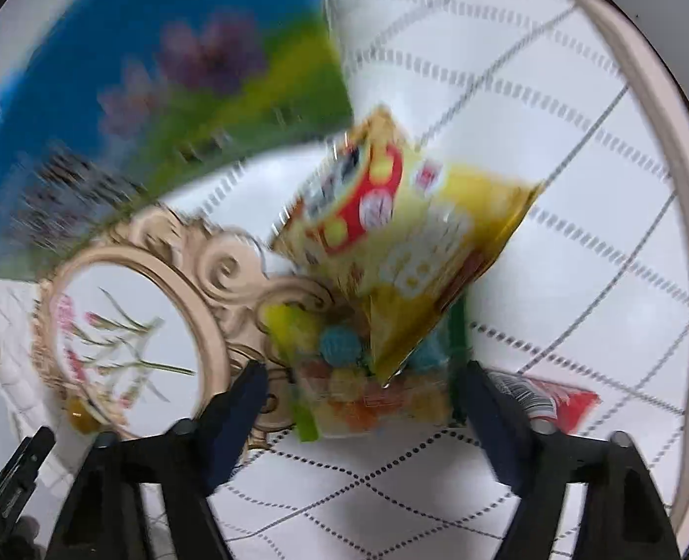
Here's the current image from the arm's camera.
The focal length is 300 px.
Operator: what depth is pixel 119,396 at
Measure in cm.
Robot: 17.9 centimeters
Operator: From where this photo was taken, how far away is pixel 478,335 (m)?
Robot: 0.123 meters
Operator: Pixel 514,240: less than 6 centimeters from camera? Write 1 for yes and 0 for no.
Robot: 0
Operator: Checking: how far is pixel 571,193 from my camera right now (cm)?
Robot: 10.9 centimeters
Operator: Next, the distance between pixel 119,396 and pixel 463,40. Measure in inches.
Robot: 13.3 inches
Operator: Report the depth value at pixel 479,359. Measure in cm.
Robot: 12.3 centimeters
